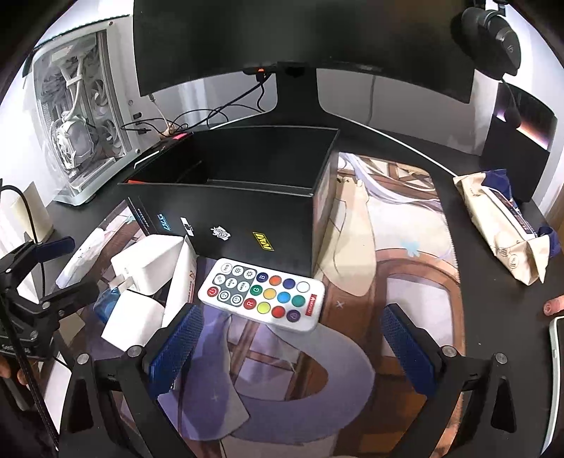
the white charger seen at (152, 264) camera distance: 5.0 in
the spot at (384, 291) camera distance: 5.7 in
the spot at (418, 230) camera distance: 7.3 in
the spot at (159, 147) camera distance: 17.1 in
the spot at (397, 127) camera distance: 15.8 in
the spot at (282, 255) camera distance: 5.6 in
